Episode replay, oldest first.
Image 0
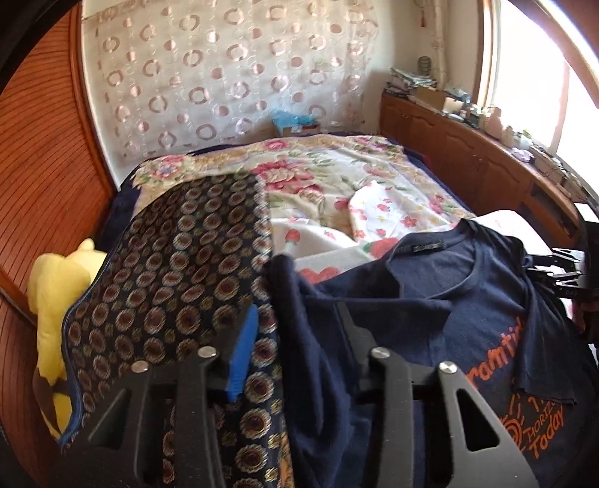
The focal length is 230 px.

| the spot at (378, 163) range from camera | 97.1 centimeters. |
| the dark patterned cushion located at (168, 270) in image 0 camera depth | 14.7 centimeters. |
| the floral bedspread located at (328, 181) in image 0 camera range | 85.0 centimeters. |
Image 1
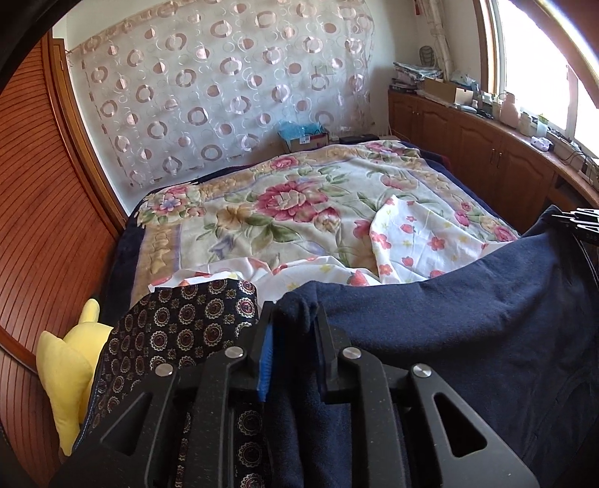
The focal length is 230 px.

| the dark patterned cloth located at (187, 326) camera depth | 14.1 centimeters. |
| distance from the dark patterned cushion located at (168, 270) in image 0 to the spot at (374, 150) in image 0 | 119.6 centimeters. |
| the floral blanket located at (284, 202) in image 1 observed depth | 80.6 centimeters. |
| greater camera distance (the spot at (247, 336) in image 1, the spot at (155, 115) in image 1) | The spot at (155, 115) in image 1. |
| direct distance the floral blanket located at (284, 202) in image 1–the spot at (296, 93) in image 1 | 115.2 centimeters. |
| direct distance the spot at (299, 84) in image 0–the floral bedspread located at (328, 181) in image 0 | 118.6 centimeters. |
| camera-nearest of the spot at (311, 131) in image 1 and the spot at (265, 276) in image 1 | The spot at (265, 276) in image 1. |
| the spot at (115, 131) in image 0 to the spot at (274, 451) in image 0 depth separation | 113.0 centimeters. |
